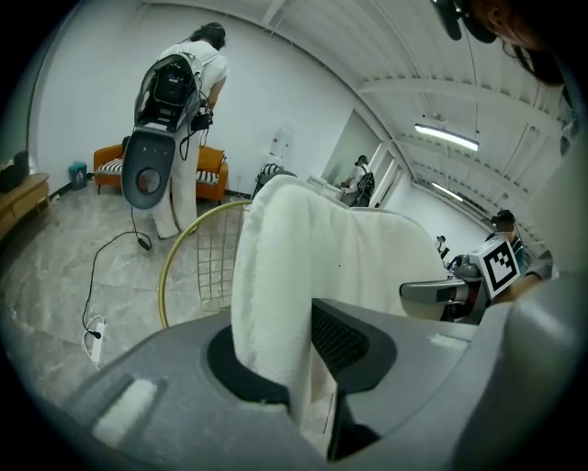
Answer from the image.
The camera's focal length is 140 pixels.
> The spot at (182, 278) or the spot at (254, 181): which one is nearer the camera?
The spot at (182, 278).
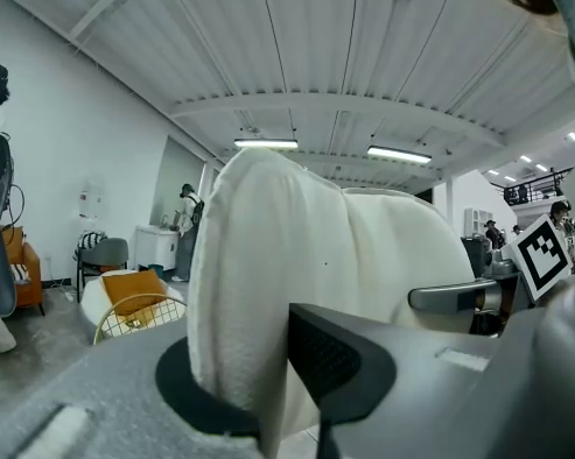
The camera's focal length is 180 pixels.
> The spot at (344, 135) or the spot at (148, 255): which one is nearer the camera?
The spot at (148, 255).
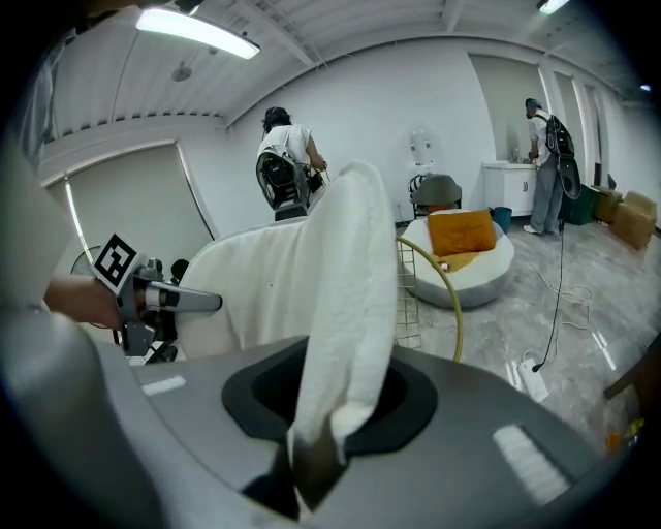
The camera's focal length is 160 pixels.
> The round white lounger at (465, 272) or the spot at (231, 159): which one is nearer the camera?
The round white lounger at (465, 272).
